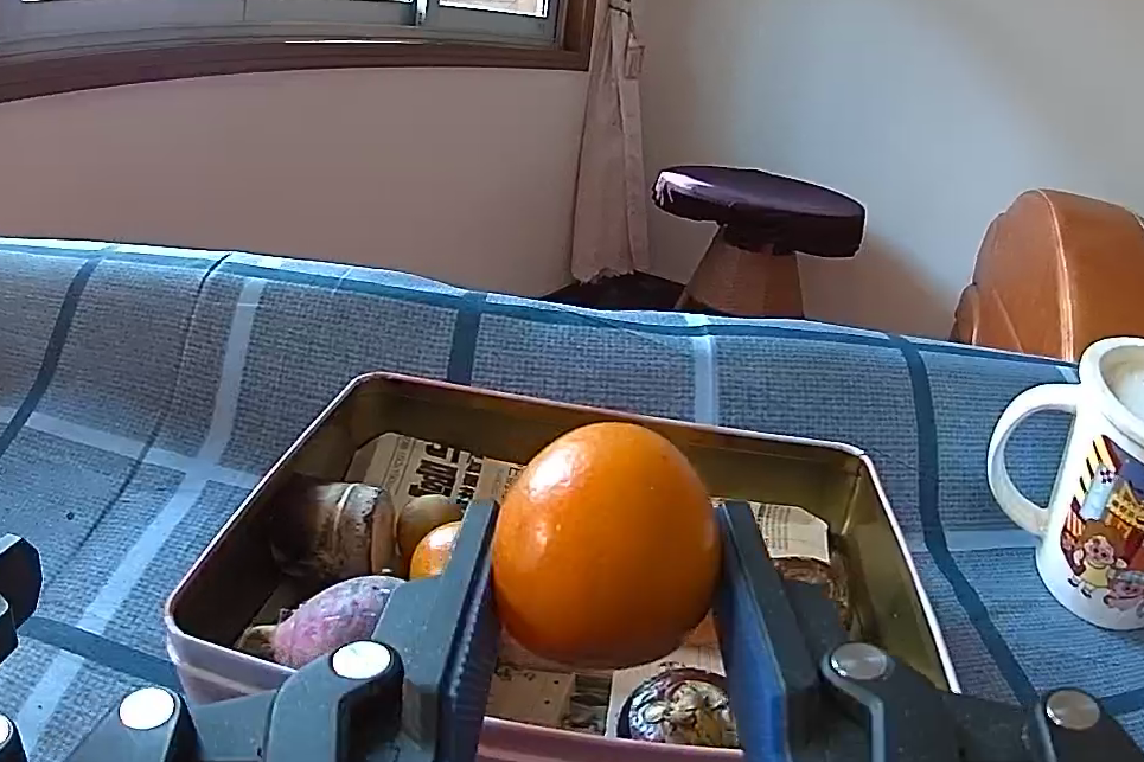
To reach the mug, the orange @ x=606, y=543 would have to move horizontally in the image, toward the right.
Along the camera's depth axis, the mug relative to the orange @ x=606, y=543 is farther.
